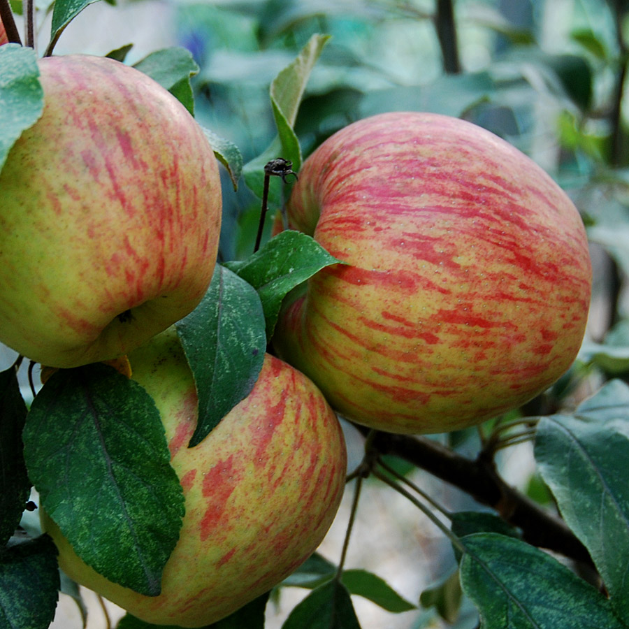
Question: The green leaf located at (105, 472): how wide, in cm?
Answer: 3.1 cm

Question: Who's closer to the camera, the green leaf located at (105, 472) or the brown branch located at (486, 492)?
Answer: the green leaf

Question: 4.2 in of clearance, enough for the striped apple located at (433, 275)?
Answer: yes

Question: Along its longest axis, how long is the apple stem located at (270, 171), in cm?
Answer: 2.6 cm

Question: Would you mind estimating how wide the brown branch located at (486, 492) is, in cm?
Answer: 1.1 cm

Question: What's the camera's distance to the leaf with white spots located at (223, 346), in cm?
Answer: 24.7 cm

